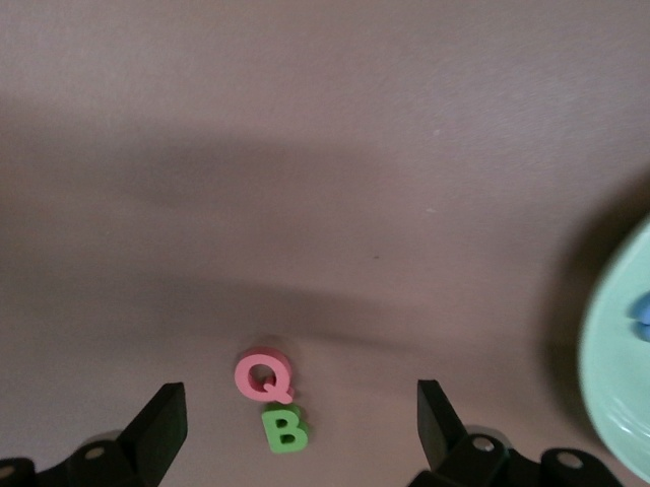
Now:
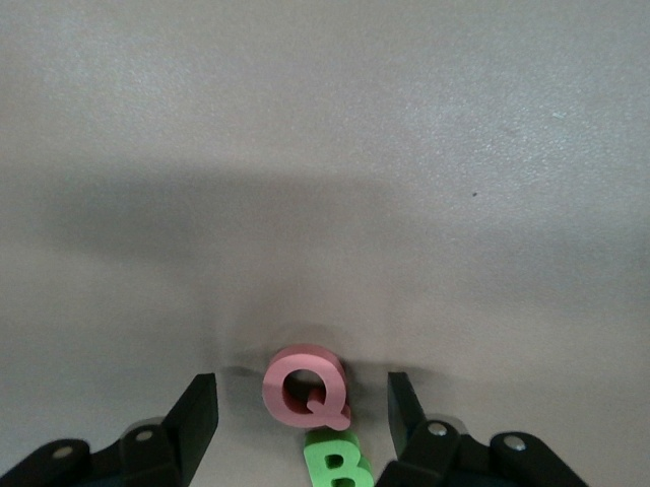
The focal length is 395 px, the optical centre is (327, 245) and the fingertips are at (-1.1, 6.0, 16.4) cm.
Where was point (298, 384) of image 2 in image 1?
[258, 372]
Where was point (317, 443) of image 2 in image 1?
[270, 411]
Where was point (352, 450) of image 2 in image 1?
[293, 417]
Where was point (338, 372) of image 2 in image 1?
[285, 367]
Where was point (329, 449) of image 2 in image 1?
[278, 415]
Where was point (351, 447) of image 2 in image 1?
[293, 415]
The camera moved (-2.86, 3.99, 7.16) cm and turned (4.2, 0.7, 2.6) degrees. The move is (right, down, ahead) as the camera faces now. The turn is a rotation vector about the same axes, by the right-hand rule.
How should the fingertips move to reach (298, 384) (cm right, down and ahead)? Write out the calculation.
Match in image 1: (258, 372)
Lens distortion: small
Without the rotation = (258, 372) rotated by (-4.2, -0.7, -2.6) degrees = (258, 408)
Parallax in x = 258 - 298 = -40 px
Pixels from centre = 258 - 327 = -69 px
Depth = (focal length * move right - pixels from centre * move ahead) / parallax = (395 * (-2.86) - (-69) * 7.16) / (-40) = (-1129.7 - (-494.04)) / (-40) = -635.66 / (-40) = 15.9 cm
Right of the camera = (x - centre x) * depth / focal length = (298 - 327) * 15.9 / 395 = -1.2 cm
Down from the camera = (y - centre y) * depth / focal length = (384 - 245) * 15.9 / 395 = 5.6 cm
Offset = (right, down, depth) - fingertips = (-1.2, 5.6, 15.9) - (-1.1, 6.0, 16.4) = (-0.1, -0.4, -0.5) cm
Is that point where the fingertips would close? yes
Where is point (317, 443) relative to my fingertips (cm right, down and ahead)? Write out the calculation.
Match in image 1: (270, 411)
Lens distortion: small
Without the rotation = (270, 411) rotated by (-4.2, -0.7, -2.6) degrees = (272, 449)
Parallax in x = 272 - 317 = -45 px
Pixels from centre = 272 - 327 = -55 px
Depth = (focal length * move right - pixels from centre * move ahead) / parallax = (395 * (-2.86) - (-55) * 7.16) / (-45) = (-1129.7 - (-393.8)) / (-45) = -735.9 / (-45) = 16.4 cm
Right of the camera = (x - centre x) * depth / focal length = (317 - 327) * 16.4 / 395 = -0.4 cm
Down from the camera = (y - centre y) * depth / focal length = (443 - 245) * 16.4 / 395 = 8.2 cm
Offset = (right, down, depth) - fingertips = (-0.4, 8.2, 16.4) - (-1.1, 6.0, 16.4) = (0.7, 2.2, 0.0) cm
Is that point where the fingertips would close? no
